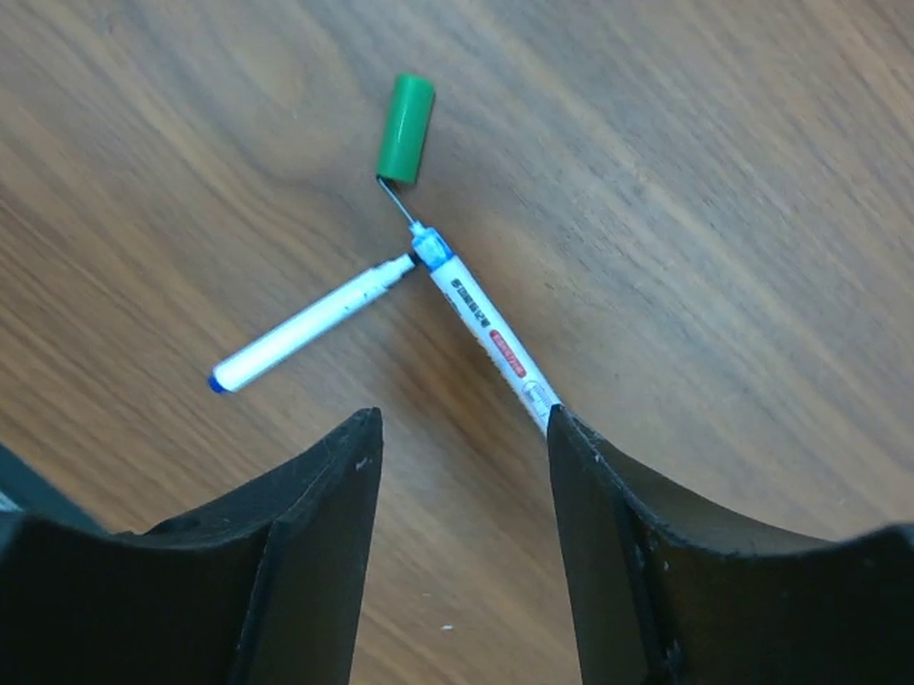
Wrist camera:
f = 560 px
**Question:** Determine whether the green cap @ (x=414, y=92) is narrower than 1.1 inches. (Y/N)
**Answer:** Y

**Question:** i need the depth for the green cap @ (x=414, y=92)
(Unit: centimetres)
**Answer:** 16.7

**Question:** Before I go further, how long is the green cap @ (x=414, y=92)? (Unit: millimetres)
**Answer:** 31

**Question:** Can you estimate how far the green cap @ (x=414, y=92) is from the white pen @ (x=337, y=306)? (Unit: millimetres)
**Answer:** 71

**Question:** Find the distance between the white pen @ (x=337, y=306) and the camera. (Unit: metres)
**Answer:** 0.187

